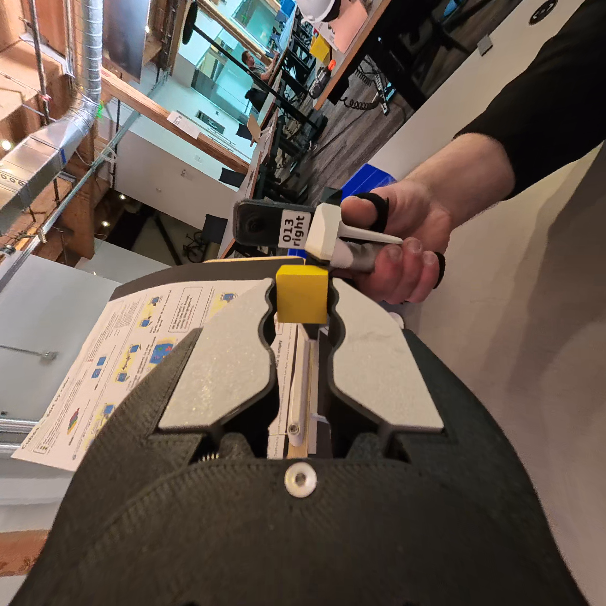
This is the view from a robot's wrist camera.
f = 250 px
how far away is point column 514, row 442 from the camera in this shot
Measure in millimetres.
Somewhere near 260 mm.
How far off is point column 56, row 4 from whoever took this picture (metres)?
Roughly 2.810 m from the viewpoint.
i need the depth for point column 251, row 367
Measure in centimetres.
I'd say 7.7 cm.
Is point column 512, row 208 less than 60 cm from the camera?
Yes.
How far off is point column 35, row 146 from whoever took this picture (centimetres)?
It's 278.4 cm away.
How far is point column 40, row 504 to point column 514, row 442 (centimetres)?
Looks like 415.2 cm.
